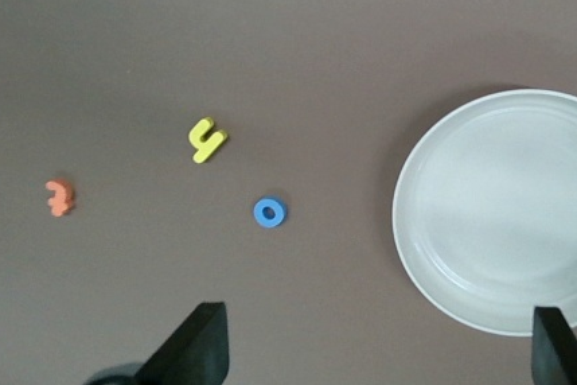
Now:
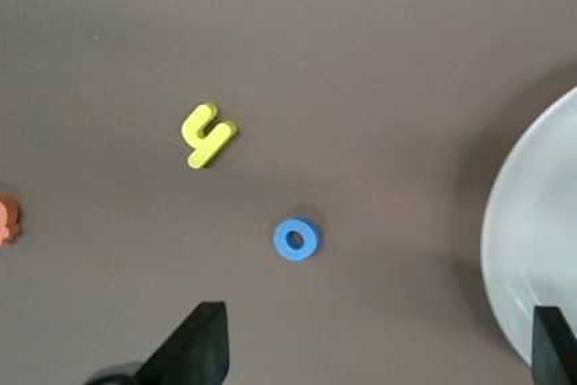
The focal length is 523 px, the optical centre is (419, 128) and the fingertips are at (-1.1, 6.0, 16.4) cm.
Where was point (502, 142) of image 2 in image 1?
[408, 145]
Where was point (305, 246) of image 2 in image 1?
[275, 217]
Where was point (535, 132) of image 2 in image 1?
[425, 141]
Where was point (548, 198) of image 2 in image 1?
[440, 185]
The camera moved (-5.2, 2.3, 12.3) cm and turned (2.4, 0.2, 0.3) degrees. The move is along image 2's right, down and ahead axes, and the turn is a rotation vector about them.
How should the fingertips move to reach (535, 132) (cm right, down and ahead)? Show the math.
Match in image 1: (425, 141)
Lens distortion: small
Corrected for the turn = (425, 141) rotated by (-2.4, -0.2, -0.3) degrees = (423, 163)
Disparity in x = 423 − 535 = -112 px
Pixels from centre = 423 − 419 = 4 px
Depth = (focal length × move right − pixels from centre × move ahead) ÷ disparity = (523 × (-5.2) − 4 × 12.3) ÷ (-112) = (-2719.6 − 49.2) ÷ (-112) = -2768.8 ÷ (-112) = 24.7 cm
Right of the camera = (x − centre x) × depth ÷ focal length = (535 − 419) × 24.7 ÷ 523 = 5.5 cm
Down from the camera = (y − centre y) × depth ÷ focal length = (132 − 128) × 24.7 ÷ 523 = 0.2 cm
Offset = (right, down, depth) − fingertips = (5.5, 0.2, 24.7) − (-1.1, 6.0, 16.4) = (6.6, -5.8, 8.3) cm
Is that point where the fingertips would close? no
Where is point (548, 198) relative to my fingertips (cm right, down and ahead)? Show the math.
Match in image 1: (440, 185)
Lens distortion: small
Corrected for the turn = (440, 185) rotated by (-2.4, -0.2, -0.3) degrees = (439, 207)
Disparity in x = 439 − 548 = -109 px
Pixels from centre = 439 − 419 = 20 px
Depth = (focal length × move right − pixels from centre × move ahead) ÷ disparity = (523 × (-5.2) − 20 × 12.3) ÷ (-109) = (-2719.6 − 246) ÷ (-109) = -2965.6 ÷ (-109) = 27.2 cm
Right of the camera = (x − centre x) × depth ÷ focal length = (548 − 419) × 27.2 ÷ 523 = 6.7 cm
Down from the camera = (y − centre y) × depth ÷ focal length = (198 − 128) × 27.2 ÷ 523 = 3.6 cm
Offset = (right, down, depth) − fingertips = (6.7, 3.6, 27.2) − (-1.1, 6.0, 16.4) = (7.8, -2.4, 10.8) cm
Is that point where the fingertips would close? no
